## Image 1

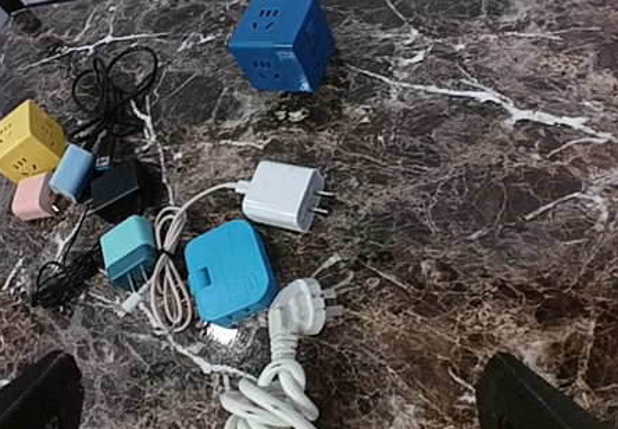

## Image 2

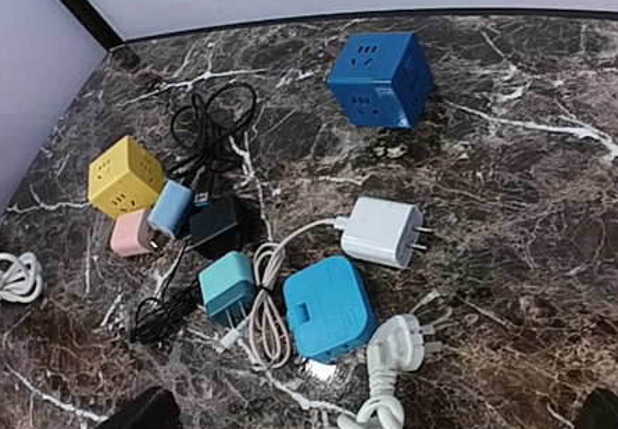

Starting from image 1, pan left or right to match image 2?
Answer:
Left
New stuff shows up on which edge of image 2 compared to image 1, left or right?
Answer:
Left
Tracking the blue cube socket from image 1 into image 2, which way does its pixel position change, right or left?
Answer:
Right
